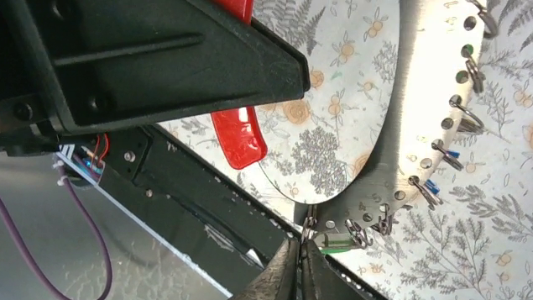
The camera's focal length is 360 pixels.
is it lined up with the red plastic grip located at (242, 143) within 1.8 centimeters or not
Answer in JSON.
Answer:
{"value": false}
Range to the red plastic grip located at (242, 143) in centimetres? Answer in JSON.
Answer:
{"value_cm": 14.1}
